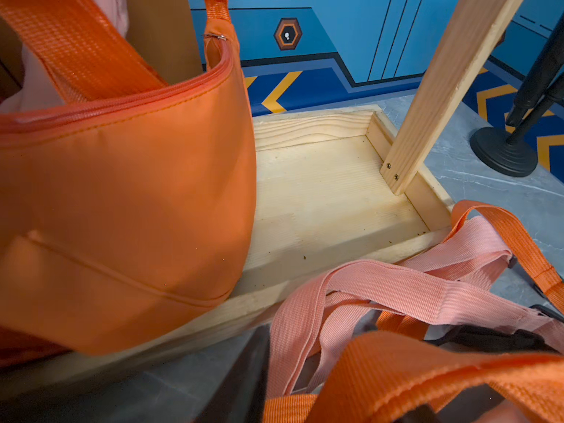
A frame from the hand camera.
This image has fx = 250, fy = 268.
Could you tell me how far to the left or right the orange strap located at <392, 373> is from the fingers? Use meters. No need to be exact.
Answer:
Right 0.02 meters
